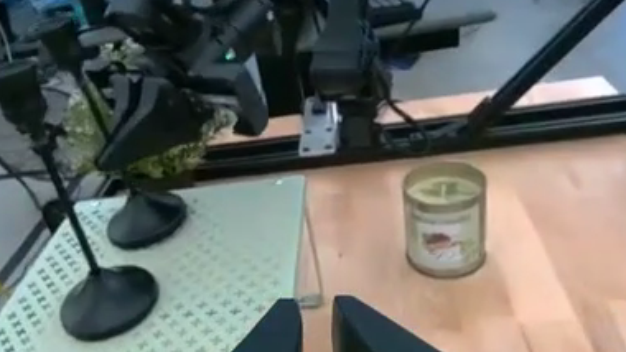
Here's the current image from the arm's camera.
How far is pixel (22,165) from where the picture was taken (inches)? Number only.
96.2

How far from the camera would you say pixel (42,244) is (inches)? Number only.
87.4

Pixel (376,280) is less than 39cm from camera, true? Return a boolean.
false

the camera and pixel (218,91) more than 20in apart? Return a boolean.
false

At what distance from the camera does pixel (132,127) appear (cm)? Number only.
39.0

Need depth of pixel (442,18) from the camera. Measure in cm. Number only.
100.4

